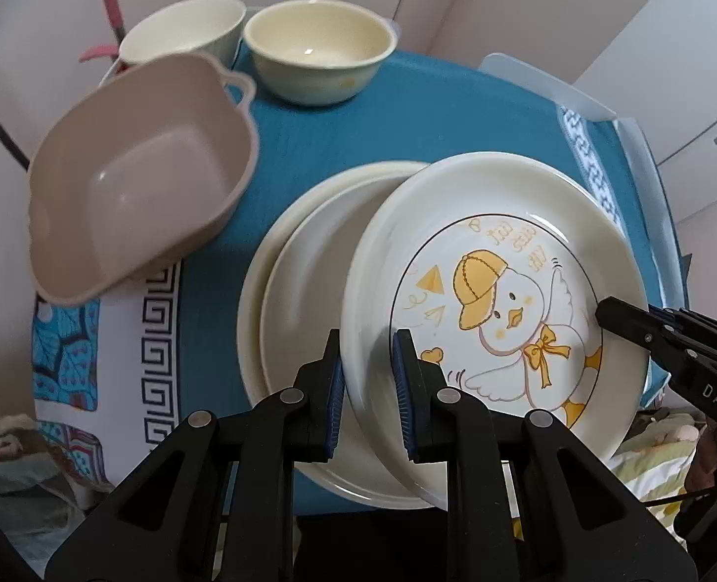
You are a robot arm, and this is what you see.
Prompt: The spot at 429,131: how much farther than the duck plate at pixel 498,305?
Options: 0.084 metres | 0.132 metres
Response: 0.084 metres

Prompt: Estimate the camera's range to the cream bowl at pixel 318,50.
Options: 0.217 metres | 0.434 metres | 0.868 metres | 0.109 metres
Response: 0.217 metres

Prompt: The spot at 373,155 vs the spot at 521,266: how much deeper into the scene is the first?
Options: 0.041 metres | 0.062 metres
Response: 0.062 metres

